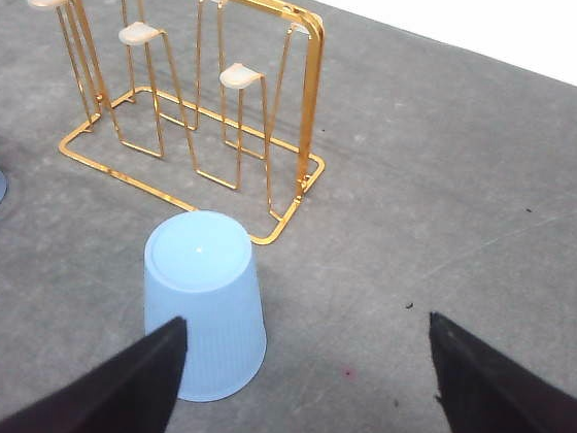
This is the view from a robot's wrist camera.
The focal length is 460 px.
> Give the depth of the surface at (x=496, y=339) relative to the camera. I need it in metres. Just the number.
0.354
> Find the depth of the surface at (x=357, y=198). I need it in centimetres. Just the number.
44.3
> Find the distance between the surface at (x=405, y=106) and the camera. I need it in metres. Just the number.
0.553
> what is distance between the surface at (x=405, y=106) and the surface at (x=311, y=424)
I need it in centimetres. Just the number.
38.6
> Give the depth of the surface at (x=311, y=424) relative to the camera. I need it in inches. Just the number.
11.9
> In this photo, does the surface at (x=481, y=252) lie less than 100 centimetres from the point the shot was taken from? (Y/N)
Y
